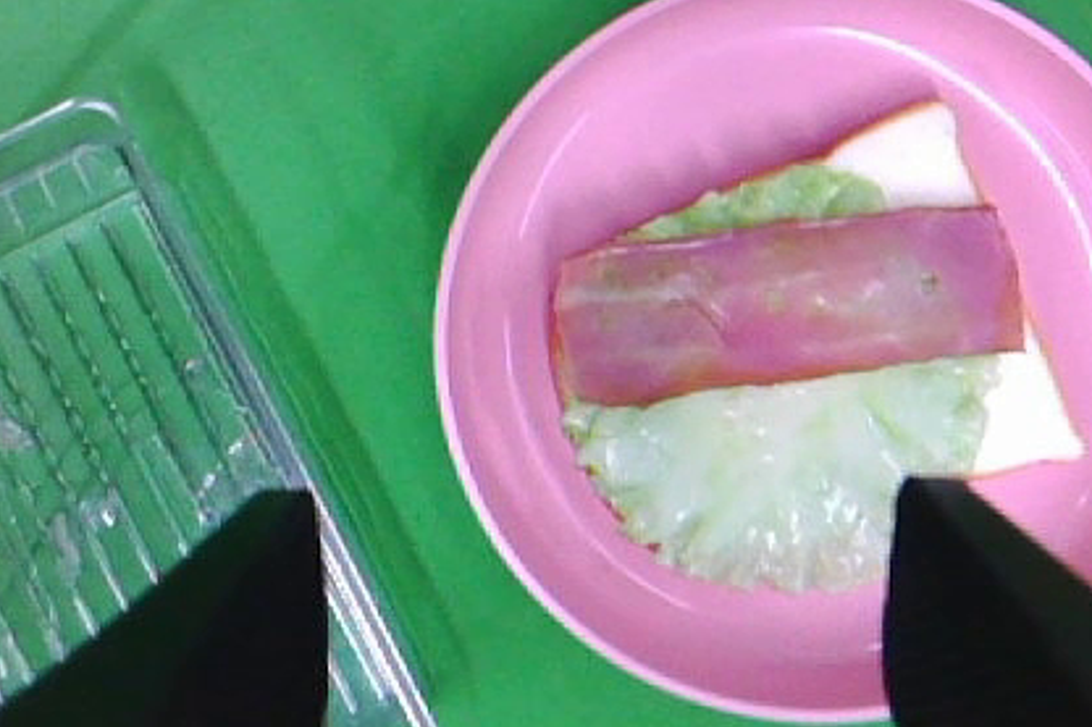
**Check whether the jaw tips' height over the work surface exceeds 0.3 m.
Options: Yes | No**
No

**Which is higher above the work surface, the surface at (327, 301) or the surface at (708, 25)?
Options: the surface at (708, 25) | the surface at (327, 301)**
the surface at (708, 25)

